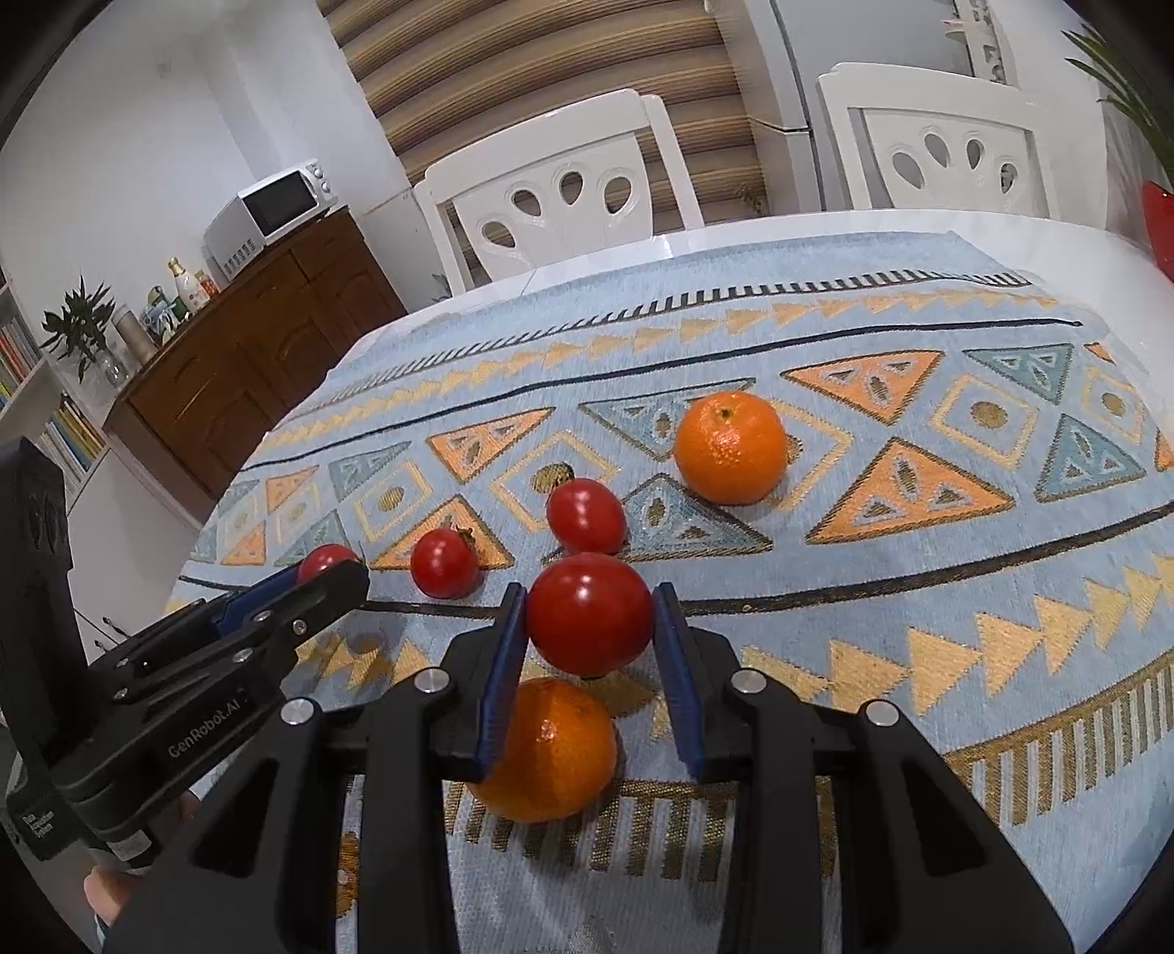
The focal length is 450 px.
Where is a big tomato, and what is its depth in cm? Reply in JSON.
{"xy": [588, 607], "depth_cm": 10.5}
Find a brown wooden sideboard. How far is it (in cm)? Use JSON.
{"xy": [242, 362], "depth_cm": 98.1}
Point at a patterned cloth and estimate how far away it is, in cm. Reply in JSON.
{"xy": [963, 551], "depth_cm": 11.3}
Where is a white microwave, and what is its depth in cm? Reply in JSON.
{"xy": [263, 213], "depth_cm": 100.9}
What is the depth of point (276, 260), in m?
1.063
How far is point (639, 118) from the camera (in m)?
0.430
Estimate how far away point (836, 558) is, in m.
0.134
